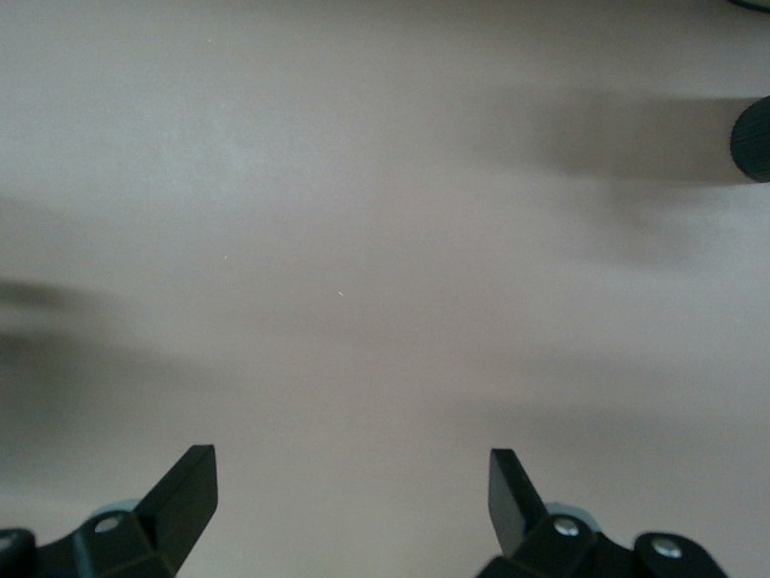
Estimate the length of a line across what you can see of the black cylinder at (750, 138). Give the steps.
Actual size ≈ 7.7 cm
Edges: (750, 106), (750, 177)
Size in pixels = 177 - 106 = 71 px
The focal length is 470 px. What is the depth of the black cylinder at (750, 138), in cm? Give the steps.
Depth = focal length * actual size / size in pixels = 470 * 7.7 / 71 = 51.0 cm
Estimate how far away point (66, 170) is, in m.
0.575
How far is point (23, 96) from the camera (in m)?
0.566
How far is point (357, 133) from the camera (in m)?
0.553
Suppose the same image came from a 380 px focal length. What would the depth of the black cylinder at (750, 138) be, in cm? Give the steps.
Depth = focal length * actual size / size in pixels = 380 * 7.7 / 71 = 41.2 cm
